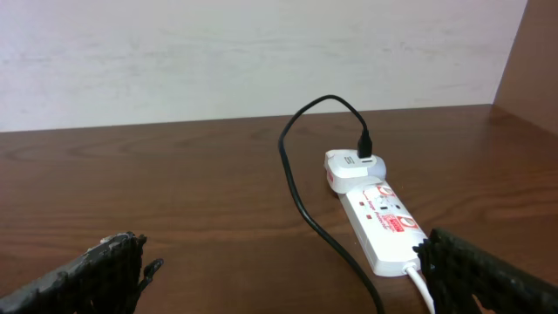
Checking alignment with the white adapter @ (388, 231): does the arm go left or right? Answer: Right
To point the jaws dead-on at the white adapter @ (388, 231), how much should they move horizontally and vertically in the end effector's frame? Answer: Right 114 mm and down 120 mm
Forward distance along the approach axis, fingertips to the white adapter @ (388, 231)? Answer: 161 mm
